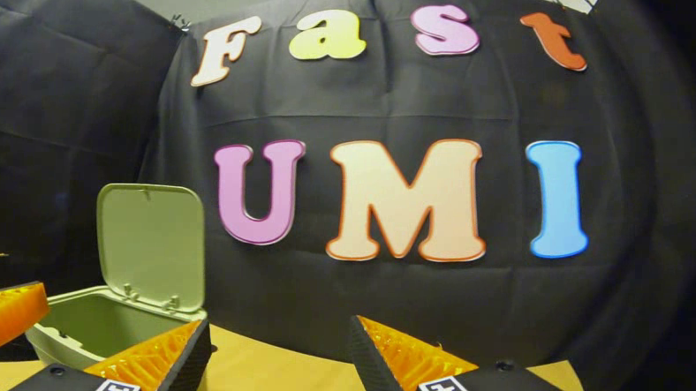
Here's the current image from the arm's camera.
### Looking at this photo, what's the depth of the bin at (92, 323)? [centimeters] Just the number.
24.0

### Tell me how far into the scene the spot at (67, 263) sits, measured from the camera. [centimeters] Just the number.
49.9

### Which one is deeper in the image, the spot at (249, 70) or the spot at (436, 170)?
spot at (249, 70)

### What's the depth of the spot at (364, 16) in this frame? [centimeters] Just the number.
71.0

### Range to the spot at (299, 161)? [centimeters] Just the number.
69.5

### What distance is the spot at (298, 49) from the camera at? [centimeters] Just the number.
73.9

